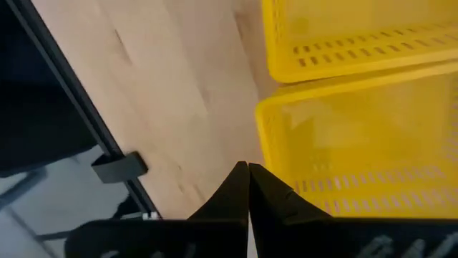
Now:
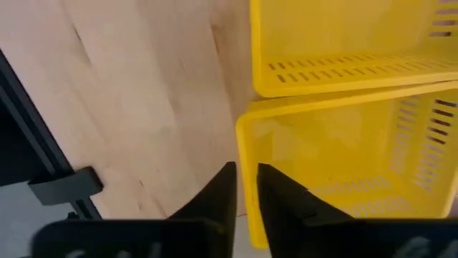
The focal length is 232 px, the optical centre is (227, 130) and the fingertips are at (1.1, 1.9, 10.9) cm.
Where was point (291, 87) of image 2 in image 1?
[310, 70]
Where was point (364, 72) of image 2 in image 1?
[399, 49]
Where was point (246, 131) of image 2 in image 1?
[265, 118]
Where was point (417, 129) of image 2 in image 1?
out of view
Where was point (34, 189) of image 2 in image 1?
[96, 170]
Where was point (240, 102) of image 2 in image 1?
[266, 88]
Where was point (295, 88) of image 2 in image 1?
[314, 72]
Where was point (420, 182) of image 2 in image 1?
out of view
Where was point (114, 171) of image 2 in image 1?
[156, 155]
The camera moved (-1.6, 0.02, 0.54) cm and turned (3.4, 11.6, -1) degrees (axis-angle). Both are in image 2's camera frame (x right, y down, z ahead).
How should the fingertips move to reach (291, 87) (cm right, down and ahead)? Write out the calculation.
Match in image 1: (310, 70)
Lens distortion: small
With the camera's turn undone = (310, 70) rotated by (-3.4, -11.6, 1) degrees = (260, 88)
Parallax in x = 260 − 291 = -31 px
Pixels from centre = 260 − 227 = 33 px
Depth = (focal length × move right − pixels from centre × move ahead) / parallax = (232 × (-1.6) − 33 × 0.54) / (-31) = (-371.2 − 17.82) / (-31) = -389.02 / (-31) = 12.5 cm
Right of the camera = (x − centre x) × depth / focal length = (291 − 227) × 12.5 / 232 = 3.4 cm
Down from the camera = (y − centre y) × depth / focal length = (87 − 130) × 12.5 / 232 = -2.3 cm
From the fingertips = (right, down, depth) − fingertips = (3.4, -2.3, 12.5) − (1.1, 1.9, 10.9) = (2.3, -4.2, 1.6) cm
Would the fingertips close on that exact spot? no
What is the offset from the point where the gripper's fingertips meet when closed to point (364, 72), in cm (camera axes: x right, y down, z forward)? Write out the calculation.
Match in image 1: (399, 49)
Lens distortion: small
With the camera's turn undone = (399, 49) rotated by (-3.4, -11.6, 1) degrees = (334, 75)
Parallax in x = 334 − 364 = -30 px
Pixels from centre = 334 − 227 = 107 px
Depth = (focal length × move right − pixels from centre × move ahead) / parallax = (232 × (-1.6) − 107 × 0.54) / (-30) = (-371.2 − 57.78) / (-30) = -428.98 / (-30) = 14.3 cm
Right of the camera = (x − centre x) × depth / focal length = (364 − 227) × 14.3 / 232 = 8.4 cm
Down from the camera = (y − centre y) × depth / focal length = (72 − 130) × 14.3 / 232 = -3.6 cm
From the fingertips = (right, down, depth) − fingertips = (8.4, -3.6, 14.3) − (1.1, 1.9, 10.9) = (7.3, -5.5, 3.4) cm
Would the fingertips close on that exact spot? no
